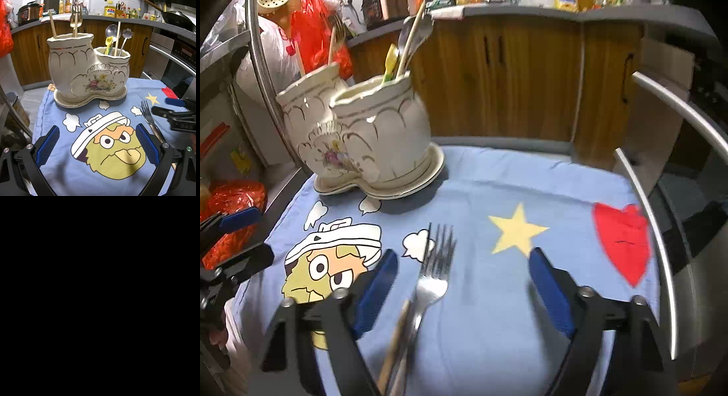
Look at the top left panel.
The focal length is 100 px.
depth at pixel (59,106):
218 millimeters
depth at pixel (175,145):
150 millimeters
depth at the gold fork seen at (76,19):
155 millimeters
